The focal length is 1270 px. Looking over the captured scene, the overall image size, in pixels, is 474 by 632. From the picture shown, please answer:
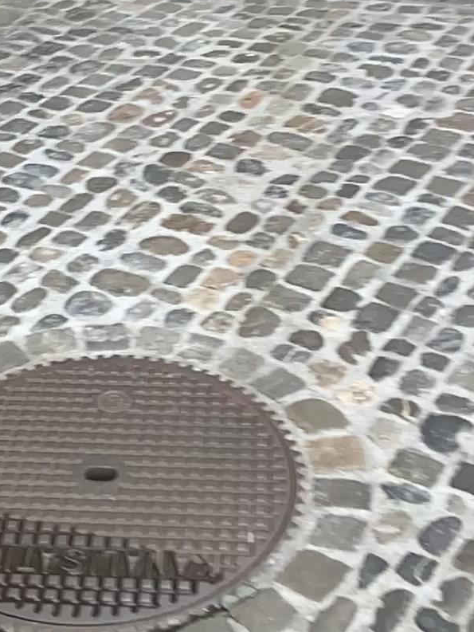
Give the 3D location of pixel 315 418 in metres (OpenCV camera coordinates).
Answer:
(0.15, 0.19, 2.46)

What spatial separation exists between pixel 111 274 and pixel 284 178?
0.61m

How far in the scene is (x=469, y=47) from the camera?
4.04 metres

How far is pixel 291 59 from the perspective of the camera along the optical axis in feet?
13.0

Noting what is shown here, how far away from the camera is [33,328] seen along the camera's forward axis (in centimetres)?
270

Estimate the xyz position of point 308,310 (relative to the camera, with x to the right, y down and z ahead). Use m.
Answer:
(0.15, -0.01, 2.76)

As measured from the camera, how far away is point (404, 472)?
2.33 meters

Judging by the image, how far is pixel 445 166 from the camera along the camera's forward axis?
3316 millimetres

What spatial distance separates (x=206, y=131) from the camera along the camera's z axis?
138 inches

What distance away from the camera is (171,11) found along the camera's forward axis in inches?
173

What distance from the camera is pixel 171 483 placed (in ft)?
7.56

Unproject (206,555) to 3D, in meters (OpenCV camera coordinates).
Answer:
(-0.05, 0.39, 2.15)

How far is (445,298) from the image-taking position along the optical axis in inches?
110
